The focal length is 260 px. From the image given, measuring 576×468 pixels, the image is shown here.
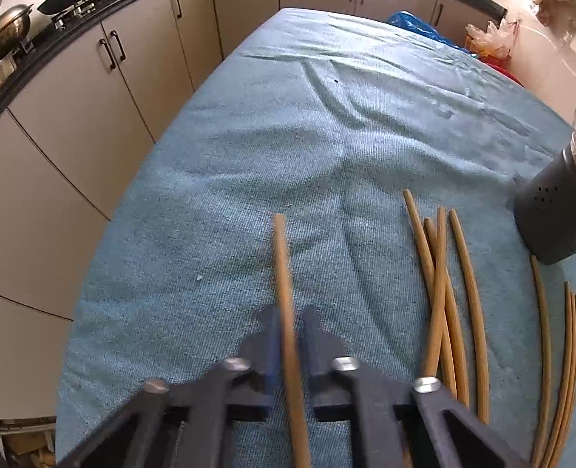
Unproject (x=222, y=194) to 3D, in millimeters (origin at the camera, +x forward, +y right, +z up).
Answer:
(156, -40, 25)

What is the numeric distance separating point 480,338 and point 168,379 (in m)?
0.177

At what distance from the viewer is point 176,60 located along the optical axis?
2.955 feet

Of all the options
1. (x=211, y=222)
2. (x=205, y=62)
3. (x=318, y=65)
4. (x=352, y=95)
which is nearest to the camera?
(x=211, y=222)

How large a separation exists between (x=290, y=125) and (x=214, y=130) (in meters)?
0.057

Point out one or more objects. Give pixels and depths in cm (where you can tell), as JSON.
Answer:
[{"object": "blue towel-covered table", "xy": [293, 131], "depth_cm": 18.1}, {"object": "single wooden chopstick", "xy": [282, 277], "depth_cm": 13.1}, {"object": "dark cylindrical utensil holder", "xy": [565, 213]}]

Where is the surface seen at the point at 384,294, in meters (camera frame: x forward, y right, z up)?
(0.132, 0.052, -0.032)

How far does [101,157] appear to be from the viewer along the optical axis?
2.261 ft

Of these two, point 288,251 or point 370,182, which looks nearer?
point 288,251

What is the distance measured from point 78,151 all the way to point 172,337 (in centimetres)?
80.0

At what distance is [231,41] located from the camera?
1.173 metres

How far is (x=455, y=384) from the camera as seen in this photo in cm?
10.5

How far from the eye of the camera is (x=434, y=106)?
209 mm

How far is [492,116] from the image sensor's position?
0.216 meters

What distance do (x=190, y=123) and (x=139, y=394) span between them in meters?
0.189

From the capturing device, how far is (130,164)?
33.88 inches

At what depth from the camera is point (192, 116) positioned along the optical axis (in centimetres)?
18.9

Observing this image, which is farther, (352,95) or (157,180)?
(352,95)
